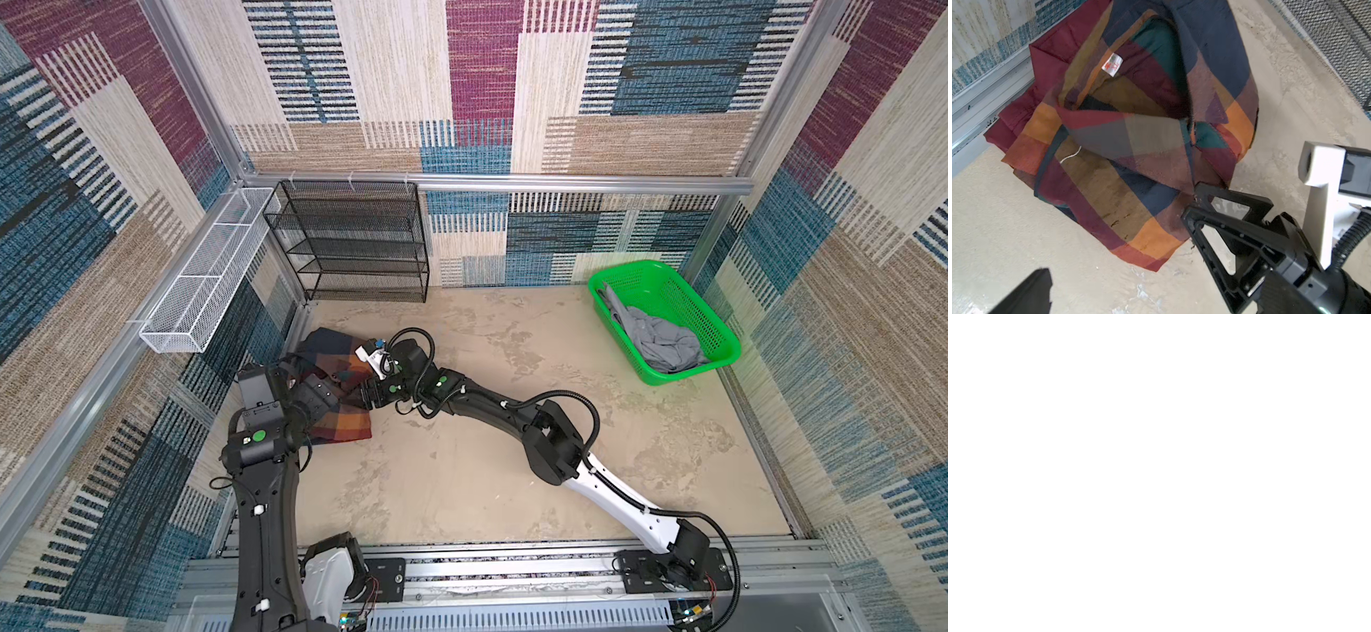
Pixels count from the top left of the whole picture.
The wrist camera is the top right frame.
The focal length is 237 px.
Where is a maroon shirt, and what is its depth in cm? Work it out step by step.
Position in the image: (1069, 30)
Edges: (1044, 33), (1233, 173)
Span in the image = √((1233 − 1044)² + (173 − 33)²) = 235 px
Real span ≈ 25.9 cm
Distance = focal length × real span ÷ span in the image = 237 × 25.9 ÷ 235 = 26.1 cm
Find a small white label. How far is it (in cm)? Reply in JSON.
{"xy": [1113, 63], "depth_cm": 23.9}
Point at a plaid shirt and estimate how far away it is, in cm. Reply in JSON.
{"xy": [1141, 148], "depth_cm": 21.5}
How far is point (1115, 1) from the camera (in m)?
0.23
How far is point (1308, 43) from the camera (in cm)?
49.0
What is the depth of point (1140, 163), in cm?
21.6
